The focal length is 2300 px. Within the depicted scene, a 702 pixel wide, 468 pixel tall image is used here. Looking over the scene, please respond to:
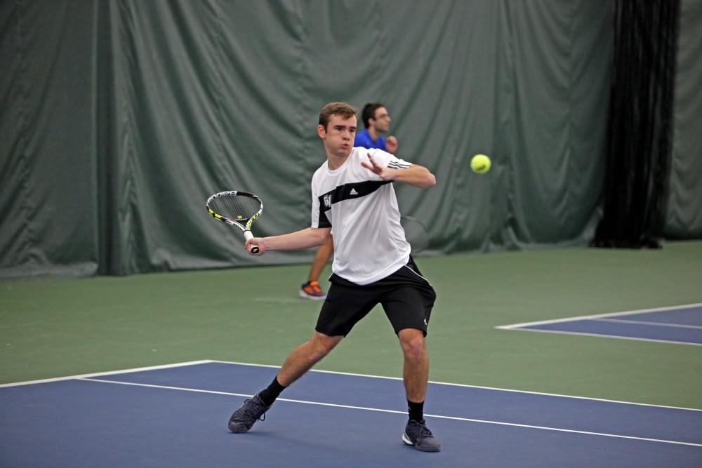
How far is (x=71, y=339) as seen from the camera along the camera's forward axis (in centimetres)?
1429

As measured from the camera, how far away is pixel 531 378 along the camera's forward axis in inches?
470

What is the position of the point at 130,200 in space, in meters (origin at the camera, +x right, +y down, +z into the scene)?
(-2.08, -0.32, 21.71)

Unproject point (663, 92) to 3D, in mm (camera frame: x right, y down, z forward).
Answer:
(4175, -1893, 30734)

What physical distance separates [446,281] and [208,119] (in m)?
3.06

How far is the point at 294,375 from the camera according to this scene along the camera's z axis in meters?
9.26

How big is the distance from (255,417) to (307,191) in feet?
51.1

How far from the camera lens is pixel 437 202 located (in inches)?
1086

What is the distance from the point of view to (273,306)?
17677mm

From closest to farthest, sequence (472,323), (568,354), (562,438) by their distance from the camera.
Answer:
(562,438)
(568,354)
(472,323)

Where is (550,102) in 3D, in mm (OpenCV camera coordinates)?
(2634, -1747, 30472)

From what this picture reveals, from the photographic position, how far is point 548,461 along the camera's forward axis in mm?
8330

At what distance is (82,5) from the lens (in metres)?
20.9

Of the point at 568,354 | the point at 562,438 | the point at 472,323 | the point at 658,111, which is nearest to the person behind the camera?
the point at 562,438

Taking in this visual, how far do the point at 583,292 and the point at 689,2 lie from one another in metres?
14.2

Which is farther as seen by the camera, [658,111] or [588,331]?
[658,111]

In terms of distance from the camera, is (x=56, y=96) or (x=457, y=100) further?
(x=457, y=100)

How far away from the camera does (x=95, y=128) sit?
21.1 m

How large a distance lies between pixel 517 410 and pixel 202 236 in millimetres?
12979

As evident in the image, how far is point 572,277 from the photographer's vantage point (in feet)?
74.9

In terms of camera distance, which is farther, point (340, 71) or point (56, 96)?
point (340, 71)

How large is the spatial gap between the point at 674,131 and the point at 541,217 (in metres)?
3.64

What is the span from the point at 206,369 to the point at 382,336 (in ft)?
8.67
